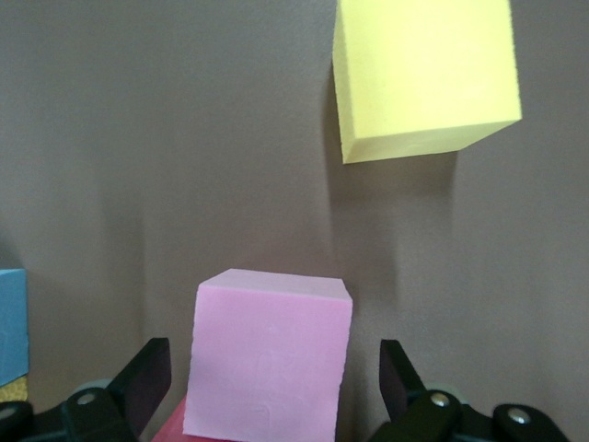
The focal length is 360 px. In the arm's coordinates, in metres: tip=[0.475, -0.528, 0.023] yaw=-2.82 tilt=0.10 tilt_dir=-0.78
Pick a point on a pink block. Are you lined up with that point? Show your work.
Pink block: pixel (271, 335)
Spot straight below the gripper: (275, 359)
Error right in the image: about 0.002 m
Error up in the image: about 0.021 m
Image right, in the arm's axes = (cos(yaw), sin(yaw)) = (cos(-2.82), sin(-2.82)) = (-0.949, -0.316)
Image up, in the arm's axes = (-sin(yaw), cos(yaw)) = (0.316, -0.949)
Move = error right * image right + error up * image up = 0.002 * (-0.949, -0.316) + 0.021 * (0.316, -0.949) = (0.005, -0.021) m
Target = tip + move = (0.475, -0.528) + (0.005, -0.021) = (0.480, -0.549) m
Distance to move = sqrt(0.005^2 + (-0.021)^2) = 0.022 m
Lined up (within 0.02 m)? 0.022 >= 0.02, so no
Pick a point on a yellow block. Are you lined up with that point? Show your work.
Yellow block: pixel (426, 73)
Spot straight below the gripper: (275, 359)
Error right in the image: about 0.062 m
Error up in the image: about 0.117 m
Image right, in the arm's axes = (cos(yaw), sin(yaw)) = (cos(-2.82), sin(-2.82)) = (-0.949, -0.316)
Image up, in the arm's axes = (-sin(yaw), cos(yaw)) = (0.316, -0.949)
Move = error right * image right + error up * image up = 0.062 * (-0.949, -0.316) + 0.117 * (0.316, -0.949) = (-0.022, -0.131) m
Target = tip + move = (0.475, -0.528) + (-0.022, -0.131) = (0.453, -0.659) m
Distance to move = sqrt((-0.022)^2 + (-0.131)^2) = 0.133 m
Lined up (within 0.02 m)? 0.133 >= 0.02, so no
